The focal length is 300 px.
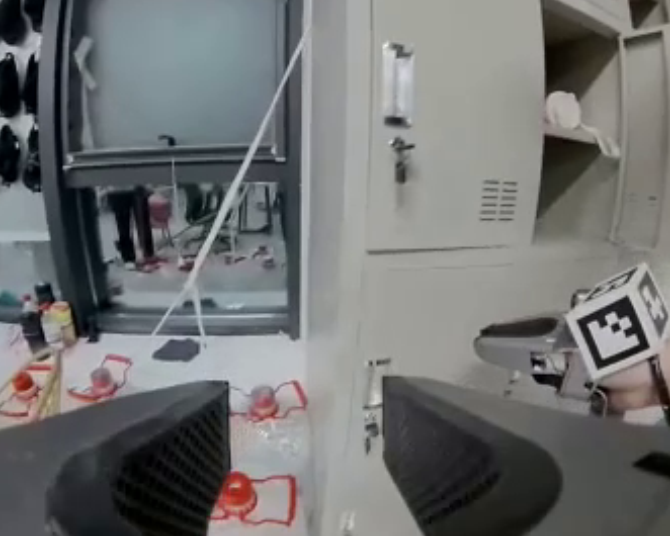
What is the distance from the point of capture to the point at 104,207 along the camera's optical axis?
3.379ft

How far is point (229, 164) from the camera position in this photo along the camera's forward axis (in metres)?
0.978

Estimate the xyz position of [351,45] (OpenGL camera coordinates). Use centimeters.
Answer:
(2.5, 27.1, -31.6)

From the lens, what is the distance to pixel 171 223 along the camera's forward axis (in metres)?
1.097

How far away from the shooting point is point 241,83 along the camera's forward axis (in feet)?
3.083

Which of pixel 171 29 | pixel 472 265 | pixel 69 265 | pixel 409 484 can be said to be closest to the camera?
pixel 409 484

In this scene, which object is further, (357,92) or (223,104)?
(223,104)

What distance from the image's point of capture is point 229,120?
0.973m

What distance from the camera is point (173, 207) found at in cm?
106.9

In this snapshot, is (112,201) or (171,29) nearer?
(171,29)

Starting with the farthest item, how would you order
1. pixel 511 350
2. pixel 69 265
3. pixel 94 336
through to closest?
pixel 94 336
pixel 69 265
pixel 511 350

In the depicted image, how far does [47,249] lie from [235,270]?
2.850 ft

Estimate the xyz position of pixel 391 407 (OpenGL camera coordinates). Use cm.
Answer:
(2.0, -4.9, -10.4)

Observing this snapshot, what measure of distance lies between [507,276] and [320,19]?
58.9cm

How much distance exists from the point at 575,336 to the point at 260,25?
1.235 metres

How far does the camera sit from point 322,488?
595 mm

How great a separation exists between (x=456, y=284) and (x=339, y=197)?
0.731 feet

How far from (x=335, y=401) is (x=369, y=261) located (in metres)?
0.248

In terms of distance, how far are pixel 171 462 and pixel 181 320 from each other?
1274mm

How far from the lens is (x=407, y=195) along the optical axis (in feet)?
1.291

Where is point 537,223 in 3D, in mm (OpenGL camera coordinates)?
(511, 100, -699)

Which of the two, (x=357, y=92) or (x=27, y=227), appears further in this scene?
(x=27, y=227)

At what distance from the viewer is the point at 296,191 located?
104.1 centimetres
